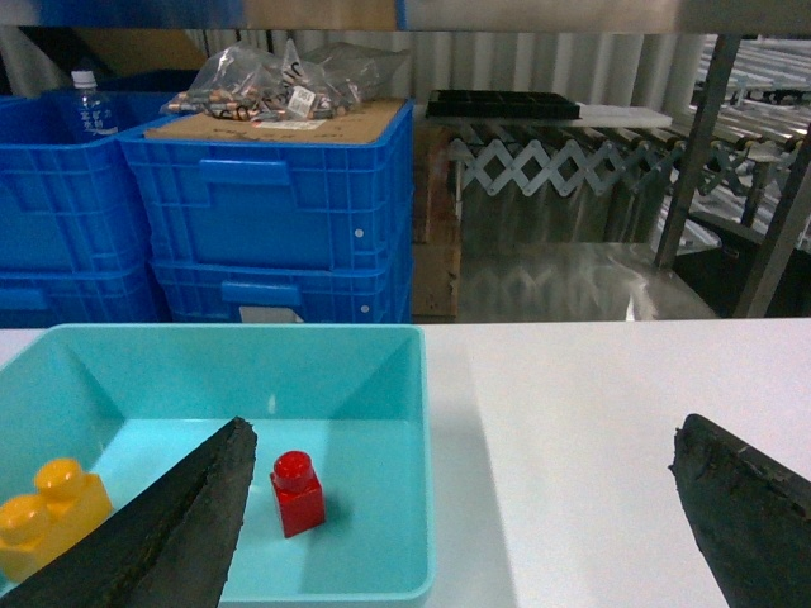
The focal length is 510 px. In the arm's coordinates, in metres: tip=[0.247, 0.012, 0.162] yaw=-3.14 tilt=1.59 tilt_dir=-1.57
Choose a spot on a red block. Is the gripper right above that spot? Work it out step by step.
Red block: pixel (295, 495)
Where the gripper would land: below the picture
Offset right in the picture: about -0.093 m
Offset up in the picture: about 0.170 m
Picture right, in the arm's axes = (cos(yaw), sin(yaw)) = (cos(-3.14), sin(-3.14)) = (-1.000, -0.002)
Picture up, in the arm's axes = (-sin(yaw), cos(yaw)) = (0.002, -1.000)
Move = offset right * picture right + offset up * picture up = -0.093 * (-1.000, -0.002) + 0.170 * (0.002, -1.000) = (0.093, -0.170) m
Goal = tip + move = (0.247, 0.012) + (0.093, -0.170) = (0.340, -0.158) m
Distance to move = sqrt(0.093^2 + (-0.170)^2) = 0.194 m
Lined up (within 0.02 m)? 0.194 >= 0.02, so no
